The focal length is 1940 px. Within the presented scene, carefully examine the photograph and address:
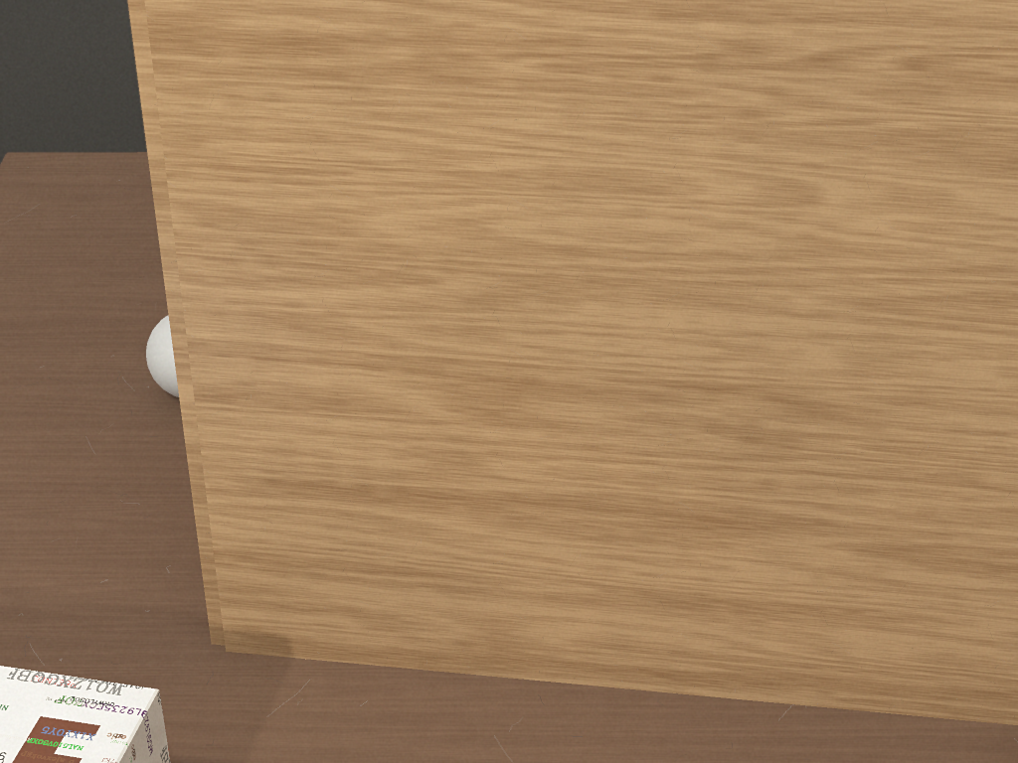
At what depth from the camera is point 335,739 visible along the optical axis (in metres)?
0.730

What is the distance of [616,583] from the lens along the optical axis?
72.3 centimetres

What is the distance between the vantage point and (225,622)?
2.504 ft

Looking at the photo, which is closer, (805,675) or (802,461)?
(802,461)

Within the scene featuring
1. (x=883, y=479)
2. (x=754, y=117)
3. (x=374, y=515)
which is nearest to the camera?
(x=754, y=117)

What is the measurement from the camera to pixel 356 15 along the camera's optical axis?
61.1 centimetres

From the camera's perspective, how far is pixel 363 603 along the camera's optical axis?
2.451ft

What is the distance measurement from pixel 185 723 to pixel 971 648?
0.296 m

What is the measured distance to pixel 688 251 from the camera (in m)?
0.640

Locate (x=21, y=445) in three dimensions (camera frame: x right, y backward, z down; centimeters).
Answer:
(-22.4, -89.2, 2.9)

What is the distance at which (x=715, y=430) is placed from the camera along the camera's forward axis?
0.678 meters

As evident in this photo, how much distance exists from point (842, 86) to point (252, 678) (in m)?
0.331

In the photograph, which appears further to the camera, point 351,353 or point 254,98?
point 351,353

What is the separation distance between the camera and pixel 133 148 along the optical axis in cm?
262.2

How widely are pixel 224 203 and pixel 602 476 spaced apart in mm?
166

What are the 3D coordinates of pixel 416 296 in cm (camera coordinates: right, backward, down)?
(-3.2, -66.6, -2.9)

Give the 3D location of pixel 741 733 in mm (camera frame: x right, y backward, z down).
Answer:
(87, -729, 132)

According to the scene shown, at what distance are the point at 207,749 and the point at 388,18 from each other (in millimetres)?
287

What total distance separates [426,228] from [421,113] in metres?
0.042

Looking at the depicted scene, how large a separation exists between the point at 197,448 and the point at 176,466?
15.9 cm

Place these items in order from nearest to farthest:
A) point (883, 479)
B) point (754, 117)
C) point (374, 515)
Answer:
point (754, 117) → point (883, 479) → point (374, 515)

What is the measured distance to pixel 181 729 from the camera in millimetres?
735
